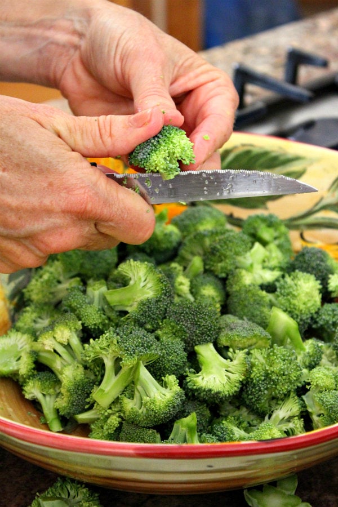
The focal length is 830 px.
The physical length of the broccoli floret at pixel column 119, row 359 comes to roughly 1.9 in.
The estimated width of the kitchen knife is 0.7 in.
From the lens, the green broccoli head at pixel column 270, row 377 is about 18.8 in away.
